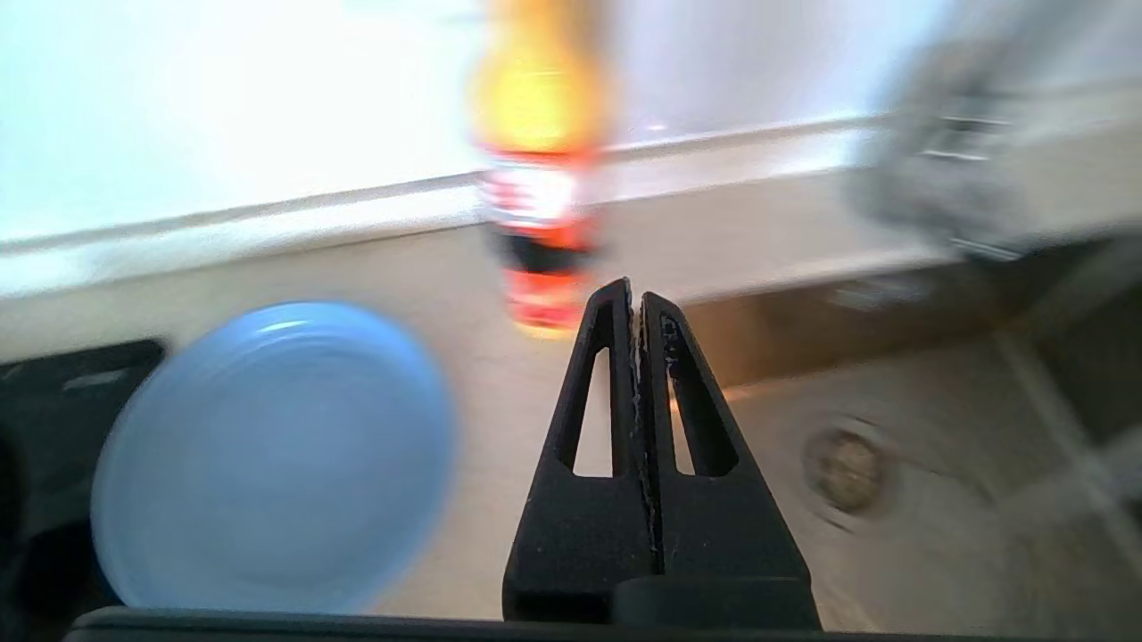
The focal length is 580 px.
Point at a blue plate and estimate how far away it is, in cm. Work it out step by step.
Pixel: (268, 455)
Edge pixels: (102, 450), (454, 461)
Span in pixels = √((454 - 102)² + (461 - 450)²) = 352 px
Actual span ≈ 20.3 cm
Distance = focal length × actual span / span in pixels = 580 × 20.3 / 352 = 33.4 cm
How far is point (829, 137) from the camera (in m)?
0.45
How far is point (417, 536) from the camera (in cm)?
33.6
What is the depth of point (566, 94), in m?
0.24
